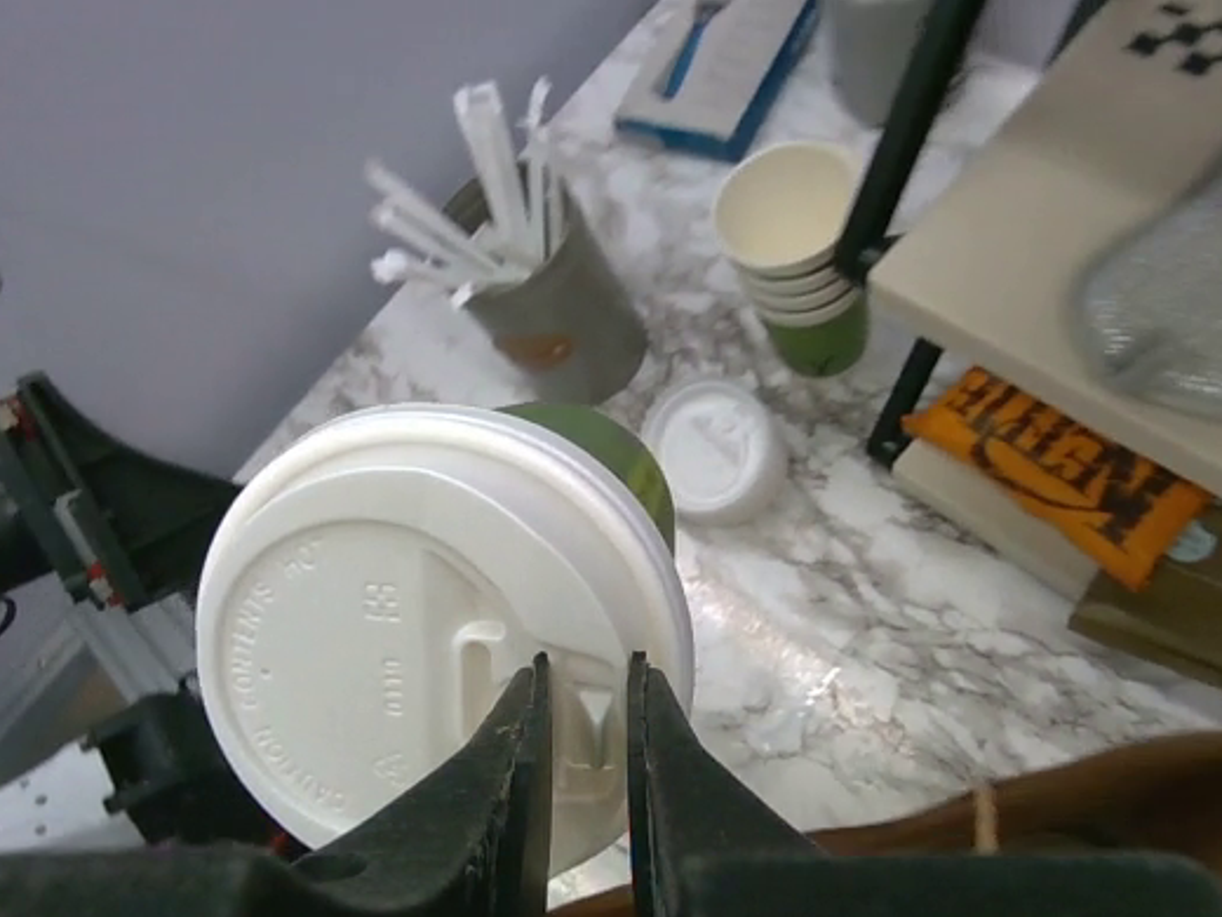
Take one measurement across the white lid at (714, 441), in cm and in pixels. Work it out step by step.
True span ≈ 10.1 cm
Edges: (689, 384), (749, 519)
Apparent span = √((749 - 689)² + (519 - 384)²) = 148 px
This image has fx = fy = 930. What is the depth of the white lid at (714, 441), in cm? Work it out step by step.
Depth = focal length · true span / apparent span = 930 · 10.1 / 148 = 63.5 cm
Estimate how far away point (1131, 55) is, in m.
0.414
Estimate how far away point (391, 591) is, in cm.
14.9
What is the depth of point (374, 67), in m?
0.725
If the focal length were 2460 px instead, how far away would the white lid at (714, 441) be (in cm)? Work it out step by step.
Depth = focal length · true span / apparent span = 2460 · 10.1 / 148 = 167.9 cm
